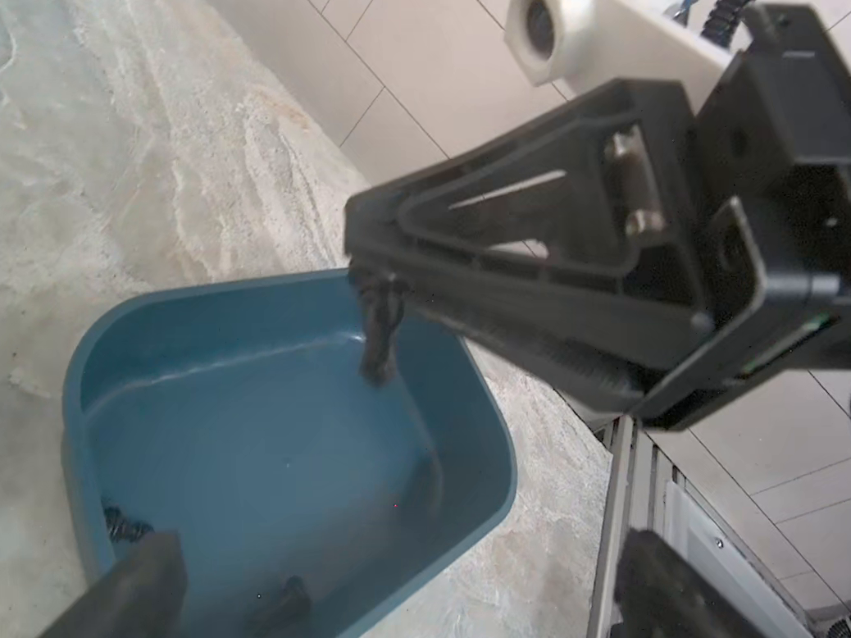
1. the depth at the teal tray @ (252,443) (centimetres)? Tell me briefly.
Its depth is about 31.8 centimeters.
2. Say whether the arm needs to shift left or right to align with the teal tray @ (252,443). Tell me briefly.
Confirmed: left.
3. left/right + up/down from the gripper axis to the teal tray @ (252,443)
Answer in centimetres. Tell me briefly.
The gripper should go 8.2 centimeters left and 15.1 centimeters down.
